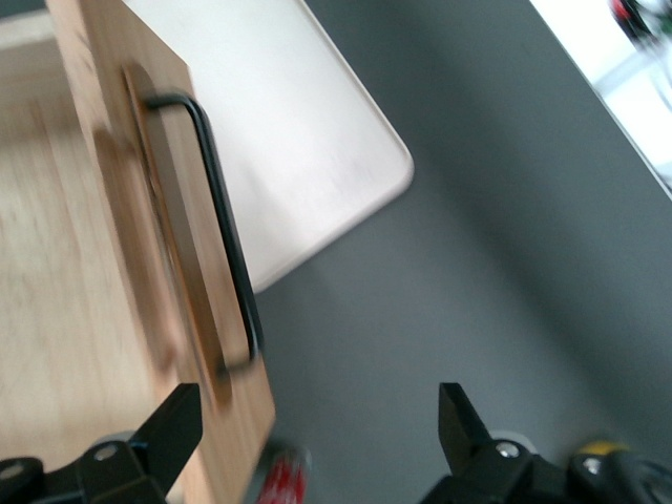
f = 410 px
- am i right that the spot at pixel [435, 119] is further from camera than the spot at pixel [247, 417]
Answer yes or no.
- yes
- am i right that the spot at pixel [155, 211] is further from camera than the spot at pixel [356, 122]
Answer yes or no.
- no
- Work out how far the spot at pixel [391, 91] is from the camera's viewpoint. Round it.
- 19 inches
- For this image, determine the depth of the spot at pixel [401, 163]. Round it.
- 19 inches
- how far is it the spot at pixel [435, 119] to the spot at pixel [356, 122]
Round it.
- 4 inches
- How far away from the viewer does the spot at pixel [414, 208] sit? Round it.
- 19 inches
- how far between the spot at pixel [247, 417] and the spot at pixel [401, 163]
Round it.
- 13 inches
